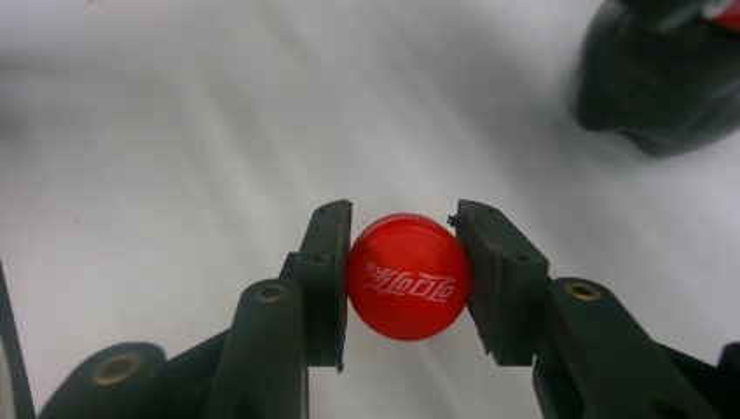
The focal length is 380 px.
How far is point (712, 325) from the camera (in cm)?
12.6
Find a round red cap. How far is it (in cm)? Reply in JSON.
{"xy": [407, 278], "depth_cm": 8.6}
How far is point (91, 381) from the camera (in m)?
0.052
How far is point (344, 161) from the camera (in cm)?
16.3
